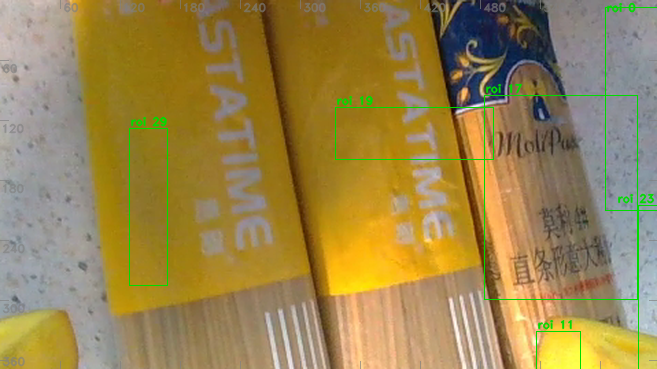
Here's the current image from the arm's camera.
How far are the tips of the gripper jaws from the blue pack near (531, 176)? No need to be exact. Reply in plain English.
I'd put it at 19 centimeters.

